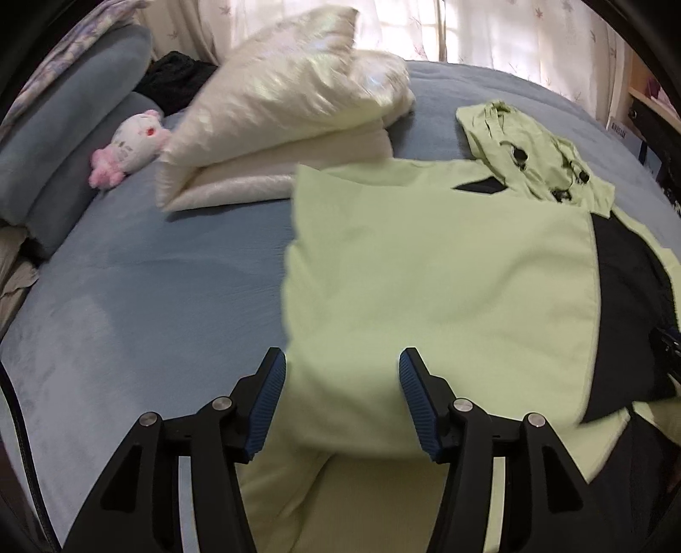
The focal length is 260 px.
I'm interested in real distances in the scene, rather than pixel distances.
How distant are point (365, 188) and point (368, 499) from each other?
0.227m

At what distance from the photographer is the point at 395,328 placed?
14.3 centimetres

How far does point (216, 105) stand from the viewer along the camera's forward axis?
189 millimetres

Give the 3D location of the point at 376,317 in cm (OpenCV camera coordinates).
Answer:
(2.1, 1.6, 14.7)

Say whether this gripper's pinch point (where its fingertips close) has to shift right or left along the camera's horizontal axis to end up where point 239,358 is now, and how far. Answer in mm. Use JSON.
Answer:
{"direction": "left", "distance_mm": 66}

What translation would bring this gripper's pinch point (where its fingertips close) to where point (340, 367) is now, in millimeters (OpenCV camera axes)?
(1, 6, 0)

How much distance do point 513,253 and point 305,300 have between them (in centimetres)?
16.1

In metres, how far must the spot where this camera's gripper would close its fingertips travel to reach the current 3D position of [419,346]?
0.045

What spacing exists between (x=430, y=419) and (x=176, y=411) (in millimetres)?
164

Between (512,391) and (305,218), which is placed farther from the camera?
(305,218)

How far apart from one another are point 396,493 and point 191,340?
171 millimetres

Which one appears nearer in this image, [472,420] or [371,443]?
[472,420]

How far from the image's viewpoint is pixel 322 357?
5.27 inches

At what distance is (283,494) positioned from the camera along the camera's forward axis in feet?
0.330

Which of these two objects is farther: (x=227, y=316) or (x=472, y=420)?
(x=227, y=316)

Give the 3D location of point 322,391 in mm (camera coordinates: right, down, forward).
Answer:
(-8, 51, 123)

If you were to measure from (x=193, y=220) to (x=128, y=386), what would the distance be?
7.52 inches

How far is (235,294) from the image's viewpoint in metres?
0.193

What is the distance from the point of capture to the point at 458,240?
17.9 centimetres

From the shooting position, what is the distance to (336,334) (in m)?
0.143

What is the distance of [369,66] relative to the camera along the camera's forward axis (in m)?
0.209

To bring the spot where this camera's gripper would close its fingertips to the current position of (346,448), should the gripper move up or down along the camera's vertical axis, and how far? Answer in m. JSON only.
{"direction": "down", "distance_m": 0.043}

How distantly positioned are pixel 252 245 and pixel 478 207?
0.202 metres

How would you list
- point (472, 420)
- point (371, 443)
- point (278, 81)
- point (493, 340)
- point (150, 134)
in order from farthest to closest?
point (150, 134)
point (278, 81)
point (493, 340)
point (371, 443)
point (472, 420)

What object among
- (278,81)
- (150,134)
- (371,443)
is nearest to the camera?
(371,443)

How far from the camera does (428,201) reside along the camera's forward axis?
0.662 feet

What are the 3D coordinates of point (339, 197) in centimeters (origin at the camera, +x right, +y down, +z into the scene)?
(0.0, -7.9, 21.6)
